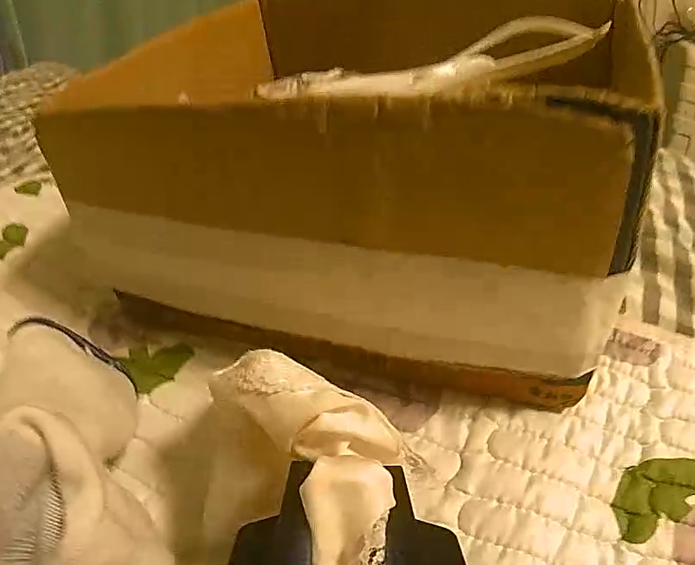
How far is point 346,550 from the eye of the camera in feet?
0.332

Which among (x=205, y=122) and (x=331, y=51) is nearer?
(x=205, y=122)

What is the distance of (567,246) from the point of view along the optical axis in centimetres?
12.9

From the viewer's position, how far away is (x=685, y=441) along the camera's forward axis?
161mm

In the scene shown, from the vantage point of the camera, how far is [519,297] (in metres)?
0.144

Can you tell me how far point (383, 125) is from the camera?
0.125 m

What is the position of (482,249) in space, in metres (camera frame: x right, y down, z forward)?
(0.035, -0.009, 0.138)

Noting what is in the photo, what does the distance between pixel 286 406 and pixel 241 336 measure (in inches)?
3.54

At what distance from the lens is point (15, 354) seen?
0.152 meters

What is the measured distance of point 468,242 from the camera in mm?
138

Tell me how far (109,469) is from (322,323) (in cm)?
9.5

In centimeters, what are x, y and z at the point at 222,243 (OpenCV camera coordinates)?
(-4.0, -1.3, 17.0)

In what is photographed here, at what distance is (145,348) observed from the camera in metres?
0.219

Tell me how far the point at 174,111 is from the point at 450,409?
0.132 meters

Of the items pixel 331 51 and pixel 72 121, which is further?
pixel 331 51

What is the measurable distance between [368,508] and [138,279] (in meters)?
0.147

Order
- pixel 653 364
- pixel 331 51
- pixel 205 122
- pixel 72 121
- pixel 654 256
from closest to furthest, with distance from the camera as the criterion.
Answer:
pixel 205 122, pixel 72 121, pixel 653 364, pixel 654 256, pixel 331 51

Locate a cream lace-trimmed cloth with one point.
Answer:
(320, 427)
